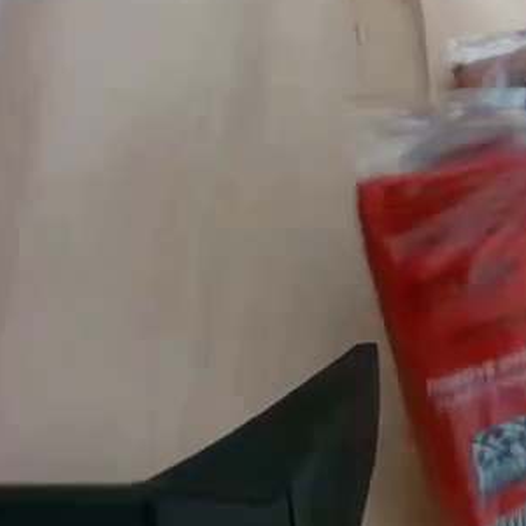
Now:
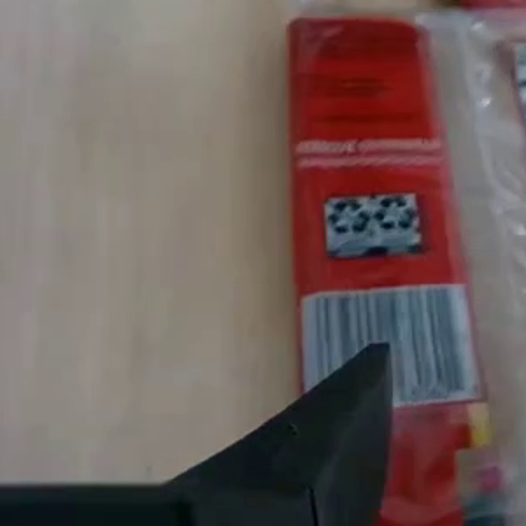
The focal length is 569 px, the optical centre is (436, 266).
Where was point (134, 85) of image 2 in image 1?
[268, 145]
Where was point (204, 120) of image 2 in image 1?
[319, 185]
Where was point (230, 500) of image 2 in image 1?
on the gripper
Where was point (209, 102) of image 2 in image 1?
[323, 170]
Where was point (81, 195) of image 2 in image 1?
[225, 240]
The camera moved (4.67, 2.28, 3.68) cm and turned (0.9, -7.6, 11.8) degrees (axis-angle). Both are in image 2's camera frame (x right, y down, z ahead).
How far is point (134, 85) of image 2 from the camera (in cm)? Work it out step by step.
In image 1: (268, 145)
Lens distortion: small
Corrected for the turn = (268, 145) rotated by (-0.9, 7.6, -11.8) degrees = (328, 186)
Parallax in x = 328 − 134 = 194 px
Pixels from centre = 328 − 436 = -108 px
Depth = (focal length × move right − pixels from centre × move ahead) / parallax = (569 × 4.67 − (-108) × 3.68) / 194 = (2657.23 − (-397.44)) / 194 = 3054.67 / 194 = 15.7 cm
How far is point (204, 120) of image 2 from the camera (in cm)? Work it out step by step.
In image 1: (319, 185)
Lens distortion: small
Corrected for the turn = (319, 185) rotated by (-0.9, 7.6, -11.8) degrees = (383, 213)
Parallax in x = 383 − 204 = 179 px
Pixels from centre = 383 − 436 = -53 px
Depth = (focal length × move right − pixels from centre × move ahead) / parallax = (569 × 4.67 − (-53) × 3.68) / 179 = (2657.23 − (-195.04)) / 179 = 2852.27 / 179 = 15.9 cm
